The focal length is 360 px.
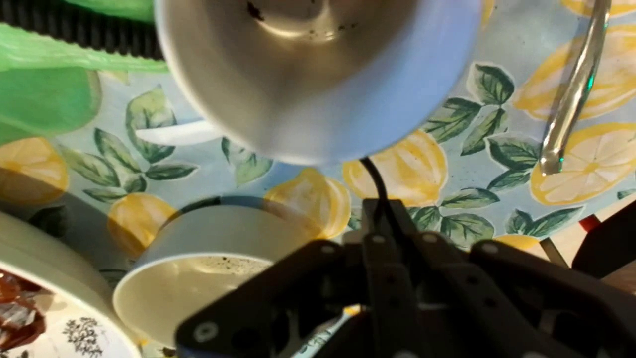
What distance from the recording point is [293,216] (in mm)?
281

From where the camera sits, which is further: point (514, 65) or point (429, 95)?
point (514, 65)

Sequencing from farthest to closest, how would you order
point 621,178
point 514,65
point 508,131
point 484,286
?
point 621,178 → point 508,131 → point 514,65 → point 484,286

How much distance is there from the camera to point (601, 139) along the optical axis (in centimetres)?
24.6

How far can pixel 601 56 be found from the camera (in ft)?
0.68

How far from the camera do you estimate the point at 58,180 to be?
247 mm

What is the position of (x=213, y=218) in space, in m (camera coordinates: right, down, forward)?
(-0.068, 0.025, 0.236)

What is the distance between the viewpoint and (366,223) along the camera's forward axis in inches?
5.98

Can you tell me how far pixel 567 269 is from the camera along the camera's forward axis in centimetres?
11.1

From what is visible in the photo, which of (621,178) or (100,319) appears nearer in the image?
(100,319)

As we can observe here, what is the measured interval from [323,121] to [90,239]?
255 mm

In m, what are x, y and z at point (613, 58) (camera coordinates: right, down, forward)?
(0.167, -0.068, 0.207)

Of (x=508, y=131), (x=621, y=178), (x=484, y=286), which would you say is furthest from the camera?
(x=621, y=178)

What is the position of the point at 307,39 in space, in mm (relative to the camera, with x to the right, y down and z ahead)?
(-6, -69, 178)

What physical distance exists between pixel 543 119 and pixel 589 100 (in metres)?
0.03

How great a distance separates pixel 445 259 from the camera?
115 millimetres

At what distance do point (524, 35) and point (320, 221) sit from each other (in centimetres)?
18.0

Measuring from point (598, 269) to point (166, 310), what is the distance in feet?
1.51

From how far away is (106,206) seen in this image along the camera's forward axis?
0.873 feet

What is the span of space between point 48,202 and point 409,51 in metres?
0.27

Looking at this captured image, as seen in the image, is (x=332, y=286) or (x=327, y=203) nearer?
(x=332, y=286)

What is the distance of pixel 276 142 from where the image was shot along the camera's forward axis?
118 mm
